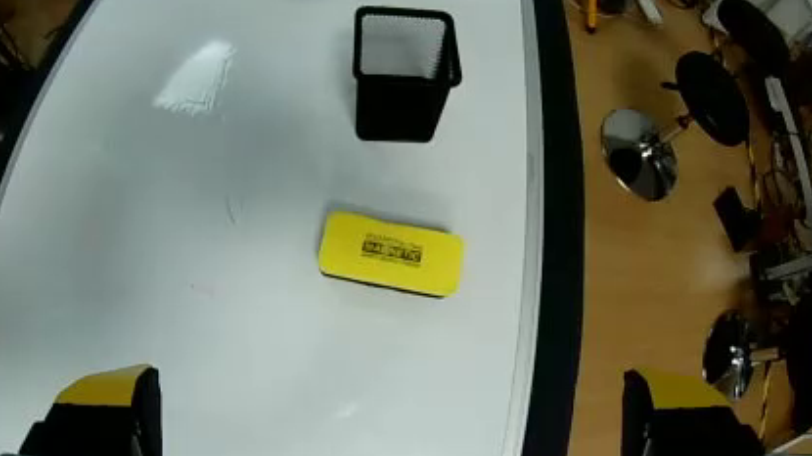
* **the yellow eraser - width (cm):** 5.0
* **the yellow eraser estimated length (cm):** 10.9
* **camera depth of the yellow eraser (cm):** 31.4
